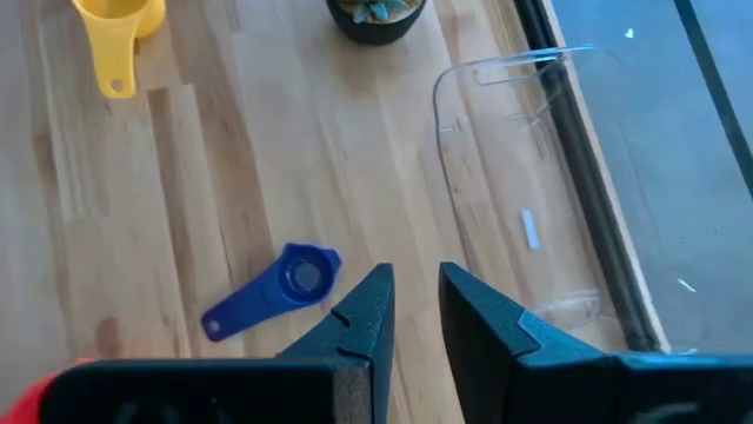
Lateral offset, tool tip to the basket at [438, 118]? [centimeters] Right by 4.6cm
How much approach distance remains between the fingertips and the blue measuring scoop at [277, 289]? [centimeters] 19.3cm
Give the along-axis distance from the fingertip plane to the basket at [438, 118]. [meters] 0.319m
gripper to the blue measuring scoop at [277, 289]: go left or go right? Left
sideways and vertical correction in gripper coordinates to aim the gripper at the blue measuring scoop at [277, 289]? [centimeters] Left by 10.5cm, down by 12.3cm
